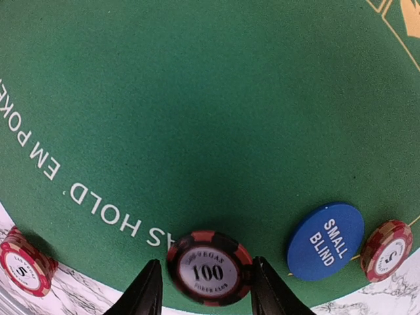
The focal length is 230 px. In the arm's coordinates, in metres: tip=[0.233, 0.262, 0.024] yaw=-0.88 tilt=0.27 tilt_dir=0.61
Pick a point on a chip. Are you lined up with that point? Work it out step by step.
Chip: at (209, 270)
Spot straight below the gripper: (207, 270)
Error right in the picture ≈ 0.001 m
Error up in the picture ≈ 0.002 m
Picture right, in the arm's axes = (cos(yaw), sin(yaw)) = (cos(-0.88), sin(-0.88)) = (0.637, -0.771)
Picture up, in the arm's axes = (-sin(yaw), cos(yaw)) = (0.771, 0.637)
Move = error right × picture right + error up × picture up = 0.001 × (0.637, -0.771) + 0.002 × (0.771, 0.637) = (0.002, 0.001) m
New position = tip + move = (0.233, 0.262) + (0.002, 0.001) = (0.235, 0.263) m
Distance to move = √(0.002² + 0.001²) = 0.002 m
Lined up (within 0.02 m)? 0.002 < 0.02, so yes
